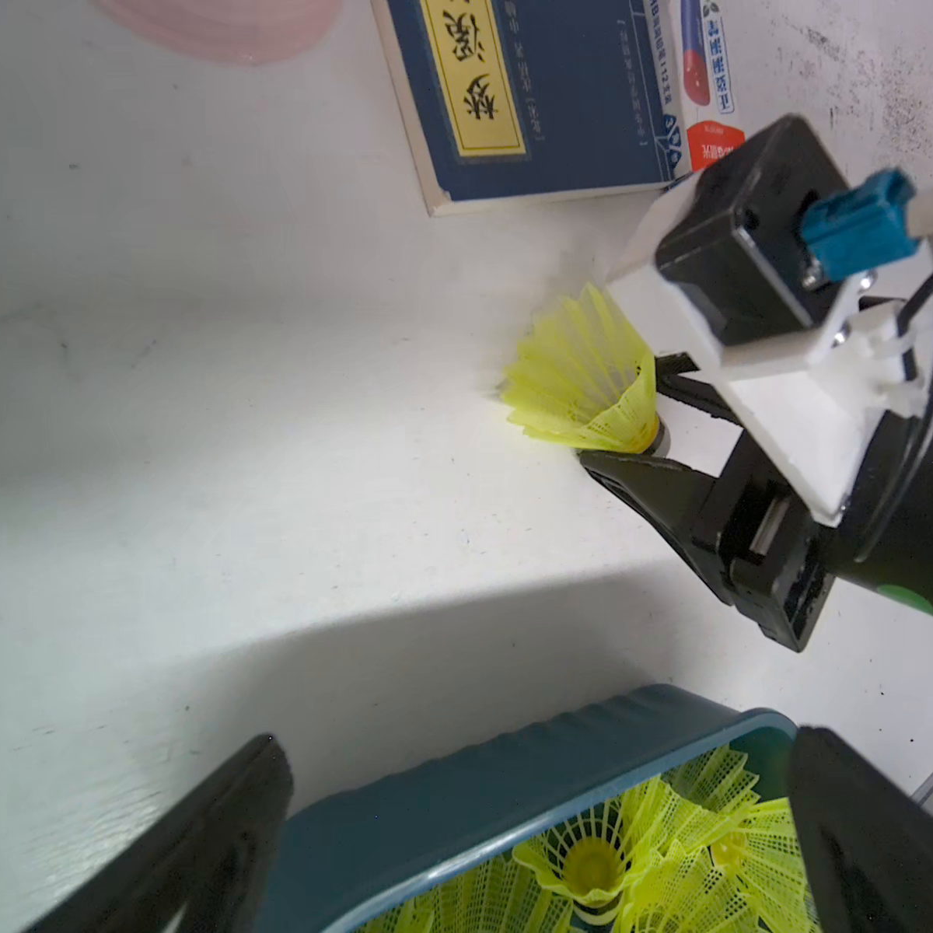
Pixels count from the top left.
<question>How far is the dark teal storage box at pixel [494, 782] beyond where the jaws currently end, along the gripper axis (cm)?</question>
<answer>approximately 4.8 cm</answer>
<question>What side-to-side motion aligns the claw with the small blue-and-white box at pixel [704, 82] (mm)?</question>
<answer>right: 76 mm</answer>
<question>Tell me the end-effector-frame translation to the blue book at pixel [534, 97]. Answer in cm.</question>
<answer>left: 0.4 cm, up: 11.4 cm and forward: 17.6 cm</answer>
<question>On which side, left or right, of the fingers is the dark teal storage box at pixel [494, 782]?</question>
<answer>left</answer>
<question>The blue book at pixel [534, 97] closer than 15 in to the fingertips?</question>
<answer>yes</answer>
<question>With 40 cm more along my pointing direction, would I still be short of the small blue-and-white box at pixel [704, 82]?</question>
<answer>no</answer>
